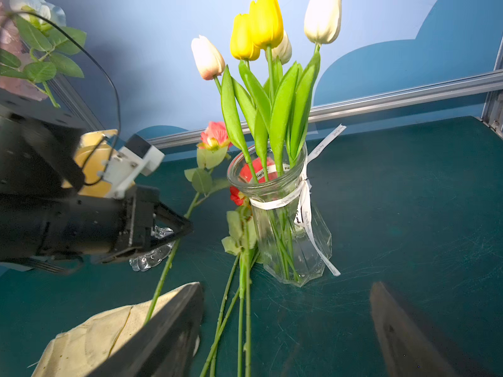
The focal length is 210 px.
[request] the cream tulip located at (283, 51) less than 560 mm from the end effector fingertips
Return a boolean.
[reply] True
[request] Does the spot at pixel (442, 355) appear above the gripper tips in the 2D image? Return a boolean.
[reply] False.
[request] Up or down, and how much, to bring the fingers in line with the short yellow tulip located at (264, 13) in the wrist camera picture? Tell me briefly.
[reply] You need 130 mm up.
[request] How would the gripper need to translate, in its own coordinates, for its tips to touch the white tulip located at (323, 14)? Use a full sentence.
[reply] Move 35 mm to the right, 126 mm up and 168 mm forward.
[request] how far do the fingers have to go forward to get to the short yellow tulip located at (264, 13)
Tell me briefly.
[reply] 188 mm from the fingertips.
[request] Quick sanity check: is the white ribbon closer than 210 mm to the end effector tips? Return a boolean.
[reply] True
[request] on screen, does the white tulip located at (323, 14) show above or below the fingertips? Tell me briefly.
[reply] In the frame, the white tulip located at (323, 14) is above the fingertips.
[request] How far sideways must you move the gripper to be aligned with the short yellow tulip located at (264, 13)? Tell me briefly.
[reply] Estimate: 20 mm to the left.
